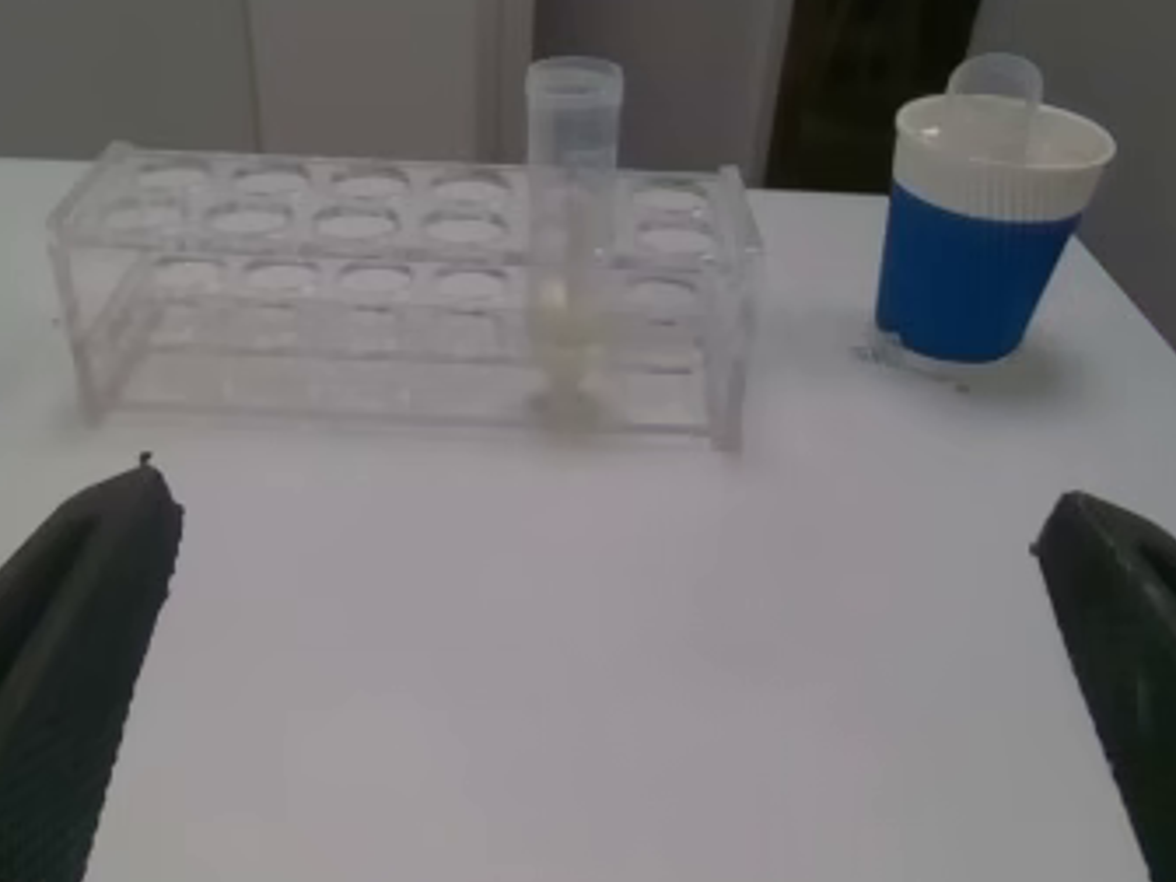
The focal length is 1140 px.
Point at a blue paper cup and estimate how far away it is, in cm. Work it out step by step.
Location: (999, 155)
Endpoints: (979, 361), (1008, 101)
Apparent size = √((1008 − 979)² + (361 − 101)²) = 262 px
Actual size ≈ 9.7 cm
Depth = focal length × actual size / apparent size = 1140 × 9.7 / 262 = 42.2 cm
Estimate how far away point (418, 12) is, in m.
1.08
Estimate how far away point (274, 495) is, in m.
0.38
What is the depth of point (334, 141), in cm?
127.1
